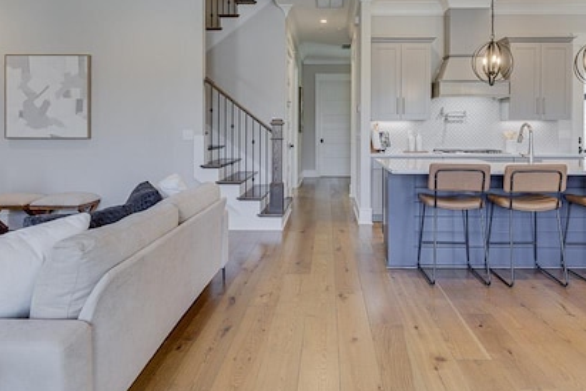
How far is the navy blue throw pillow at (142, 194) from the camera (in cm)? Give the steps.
Opposite edges: (132, 211), (156, 187)
Real span ~ 20.3 cm
Span in pixels = sqrt((156 - 132)**2 + (211 - 187)**2) = 34 px
Focal length ~ 430 px
Distance from the camera = focal length * real span / span in pixels = 430 * 20.3 / 34 = 256.7 cm
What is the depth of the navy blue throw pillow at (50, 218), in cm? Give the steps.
Opposite edges: (22, 224), (73, 213)
Real span ~ 23.6 cm
Span in pixels = sqrt((73 - 22)**2 + (224 - 213)**2) = 52 px
Distance from the camera = focal length * real span / span in pixels = 430 * 23.6 / 52 = 195.2 cm
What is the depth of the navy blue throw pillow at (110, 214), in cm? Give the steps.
Opposite edges: (90, 222), (131, 209)
Real span ~ 21.8 cm
Span in pixels = sqrt((131 - 90)**2 + (222 - 209)**2) = 43 px
Distance from the camera = focal length * real span / span in pixels = 430 * 21.8 / 43 = 218.0 cm
